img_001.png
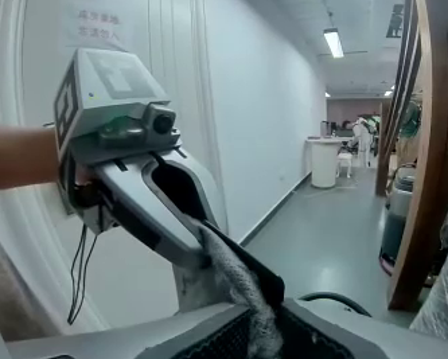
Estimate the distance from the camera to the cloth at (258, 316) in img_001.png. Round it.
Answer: 0.1 m
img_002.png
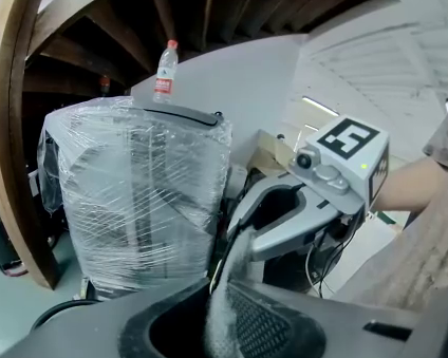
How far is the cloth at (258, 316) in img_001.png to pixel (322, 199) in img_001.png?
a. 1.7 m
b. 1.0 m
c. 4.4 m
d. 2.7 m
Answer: d.
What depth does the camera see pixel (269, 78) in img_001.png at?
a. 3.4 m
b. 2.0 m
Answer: b.
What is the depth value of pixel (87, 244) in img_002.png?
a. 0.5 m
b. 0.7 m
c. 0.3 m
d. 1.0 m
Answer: a.
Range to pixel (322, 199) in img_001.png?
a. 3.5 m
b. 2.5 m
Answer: b.
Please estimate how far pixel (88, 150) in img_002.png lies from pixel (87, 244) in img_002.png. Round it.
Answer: 0.4 m
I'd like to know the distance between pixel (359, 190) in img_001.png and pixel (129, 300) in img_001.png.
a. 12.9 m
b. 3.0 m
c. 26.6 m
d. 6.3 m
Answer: b.
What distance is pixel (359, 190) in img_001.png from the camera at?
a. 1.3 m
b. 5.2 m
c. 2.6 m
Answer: c.
